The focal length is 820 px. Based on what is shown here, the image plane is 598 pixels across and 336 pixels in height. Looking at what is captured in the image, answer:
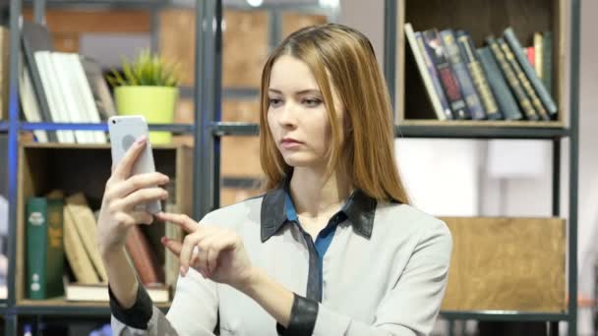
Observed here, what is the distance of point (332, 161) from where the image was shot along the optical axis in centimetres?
149

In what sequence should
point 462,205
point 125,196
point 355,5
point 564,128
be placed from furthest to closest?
point 462,205 → point 355,5 → point 564,128 → point 125,196

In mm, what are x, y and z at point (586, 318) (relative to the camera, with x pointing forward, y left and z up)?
(5285, -1847, -969)

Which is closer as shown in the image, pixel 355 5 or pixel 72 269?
pixel 72 269

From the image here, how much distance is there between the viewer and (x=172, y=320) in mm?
1446

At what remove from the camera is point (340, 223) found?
1.54 m

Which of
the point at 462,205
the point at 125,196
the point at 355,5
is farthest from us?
the point at 462,205

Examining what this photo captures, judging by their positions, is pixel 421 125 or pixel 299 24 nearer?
pixel 421 125

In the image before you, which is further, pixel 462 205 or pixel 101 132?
pixel 462 205

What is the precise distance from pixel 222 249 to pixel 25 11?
16.3 feet

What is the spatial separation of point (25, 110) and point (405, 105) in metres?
1.17

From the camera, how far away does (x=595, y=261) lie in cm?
492

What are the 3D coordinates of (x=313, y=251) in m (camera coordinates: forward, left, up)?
(1.51, -0.03, -0.15)

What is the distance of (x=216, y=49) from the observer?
2.46 metres

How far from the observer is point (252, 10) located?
205 inches

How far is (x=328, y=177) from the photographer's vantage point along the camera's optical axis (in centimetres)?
155

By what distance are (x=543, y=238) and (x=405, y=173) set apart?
8.85ft

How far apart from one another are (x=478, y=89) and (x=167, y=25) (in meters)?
3.26

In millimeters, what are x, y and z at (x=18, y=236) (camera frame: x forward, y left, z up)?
(2359, 805, -196)

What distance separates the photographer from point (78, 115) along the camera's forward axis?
2430mm

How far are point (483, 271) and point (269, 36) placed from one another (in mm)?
3172

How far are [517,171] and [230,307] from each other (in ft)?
13.0

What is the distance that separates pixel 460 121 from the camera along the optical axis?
234 cm
